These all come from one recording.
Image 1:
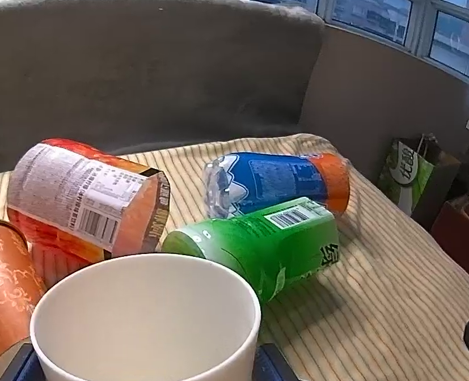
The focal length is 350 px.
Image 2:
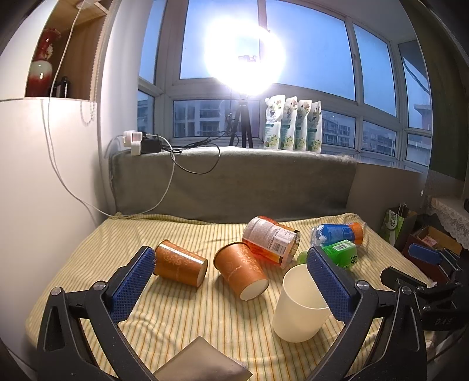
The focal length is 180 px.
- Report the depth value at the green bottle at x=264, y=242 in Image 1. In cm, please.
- 20.5 centimeters.
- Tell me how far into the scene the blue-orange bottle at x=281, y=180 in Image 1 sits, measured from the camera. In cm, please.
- 28.5 centimeters.
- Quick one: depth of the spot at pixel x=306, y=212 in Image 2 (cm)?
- 56.7 centimeters.
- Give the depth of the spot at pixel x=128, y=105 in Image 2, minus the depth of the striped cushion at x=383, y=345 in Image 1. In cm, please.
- 39.4 centimeters.
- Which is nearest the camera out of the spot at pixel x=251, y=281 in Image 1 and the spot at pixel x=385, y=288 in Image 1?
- The spot at pixel x=251, y=281 in Image 1.
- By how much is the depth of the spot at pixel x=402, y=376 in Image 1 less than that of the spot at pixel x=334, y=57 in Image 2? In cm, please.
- 83.3 centimeters.
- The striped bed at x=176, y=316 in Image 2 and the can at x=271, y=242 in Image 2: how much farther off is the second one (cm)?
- 9.7 centimeters.
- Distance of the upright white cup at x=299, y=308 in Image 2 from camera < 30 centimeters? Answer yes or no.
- Yes.
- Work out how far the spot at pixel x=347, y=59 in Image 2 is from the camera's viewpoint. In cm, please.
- 103.9 centimeters.
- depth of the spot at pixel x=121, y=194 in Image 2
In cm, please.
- 51.8 centimeters.
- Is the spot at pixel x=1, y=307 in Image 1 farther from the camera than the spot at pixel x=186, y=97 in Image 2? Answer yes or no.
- No.
